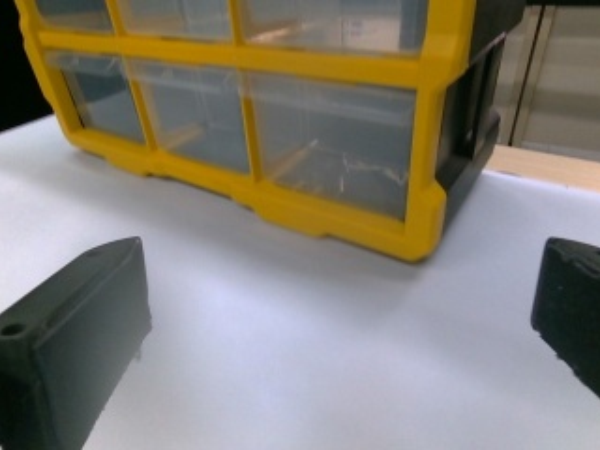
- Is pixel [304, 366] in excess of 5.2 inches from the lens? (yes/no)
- Yes
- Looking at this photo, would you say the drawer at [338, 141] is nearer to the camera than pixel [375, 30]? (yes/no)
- No
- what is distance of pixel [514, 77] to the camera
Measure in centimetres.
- Approx. 127.1 centimetres
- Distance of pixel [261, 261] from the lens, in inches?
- Approx. 10.5 inches
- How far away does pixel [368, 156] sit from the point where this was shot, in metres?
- Approx. 0.238 metres
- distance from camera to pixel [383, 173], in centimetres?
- Approx. 23.8 centimetres
